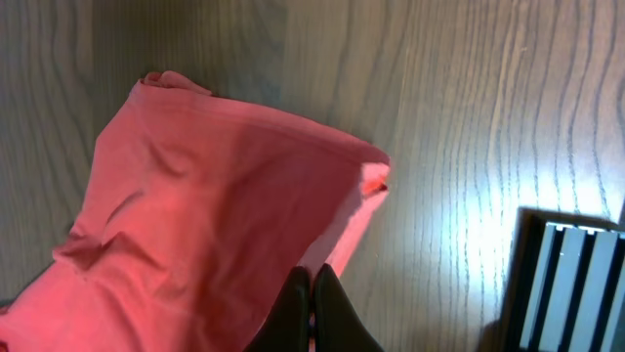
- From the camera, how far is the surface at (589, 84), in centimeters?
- About 22.5 cm.
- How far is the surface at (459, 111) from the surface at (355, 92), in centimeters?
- About 8.1 cm.
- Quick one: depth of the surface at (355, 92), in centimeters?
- About 25.3 cm.
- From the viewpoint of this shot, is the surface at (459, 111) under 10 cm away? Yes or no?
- No.
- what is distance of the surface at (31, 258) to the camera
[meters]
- About 0.328 m.
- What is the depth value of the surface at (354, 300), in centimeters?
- About 27.5 cm.
